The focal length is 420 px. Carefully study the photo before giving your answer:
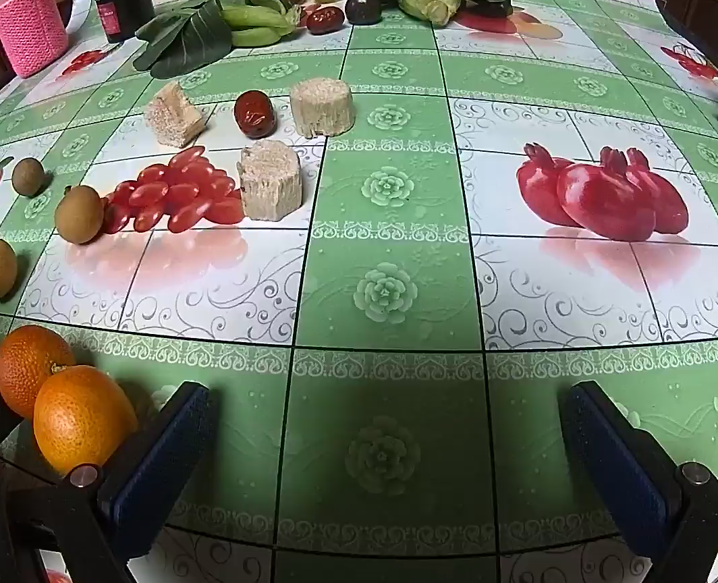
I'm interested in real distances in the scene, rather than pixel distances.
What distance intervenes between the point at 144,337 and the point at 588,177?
192 millimetres

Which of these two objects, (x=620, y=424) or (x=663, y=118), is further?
(x=663, y=118)

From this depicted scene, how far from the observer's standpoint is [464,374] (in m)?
0.118

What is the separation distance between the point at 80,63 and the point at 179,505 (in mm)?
409

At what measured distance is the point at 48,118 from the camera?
23.3cm

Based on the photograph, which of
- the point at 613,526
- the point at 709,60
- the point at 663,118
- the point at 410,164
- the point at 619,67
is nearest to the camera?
the point at 613,526

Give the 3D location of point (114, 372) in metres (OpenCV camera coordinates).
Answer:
(-0.084, 0.029, 0.123)

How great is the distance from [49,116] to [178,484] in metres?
0.303

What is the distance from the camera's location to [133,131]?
0.201 m

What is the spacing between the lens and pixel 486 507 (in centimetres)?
9.6

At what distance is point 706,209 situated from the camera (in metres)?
0.148

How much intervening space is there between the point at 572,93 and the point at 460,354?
0.601 ft

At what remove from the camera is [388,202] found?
0.156 m

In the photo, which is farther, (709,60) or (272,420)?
(709,60)

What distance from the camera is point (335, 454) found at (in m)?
0.108

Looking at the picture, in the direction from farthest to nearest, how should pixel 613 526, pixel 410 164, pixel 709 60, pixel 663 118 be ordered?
pixel 709 60 > pixel 663 118 > pixel 410 164 > pixel 613 526

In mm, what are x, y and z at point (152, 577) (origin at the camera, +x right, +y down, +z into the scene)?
(-60, 82, 86)

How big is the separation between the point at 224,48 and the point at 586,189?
0.808 feet

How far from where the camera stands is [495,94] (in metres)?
0.198

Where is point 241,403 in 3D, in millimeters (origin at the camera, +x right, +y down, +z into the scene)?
(-35, 33, 117)

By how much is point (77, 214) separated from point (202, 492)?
12.3 centimetres

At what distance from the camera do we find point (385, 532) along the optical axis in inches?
3.73

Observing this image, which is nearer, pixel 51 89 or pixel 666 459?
pixel 666 459
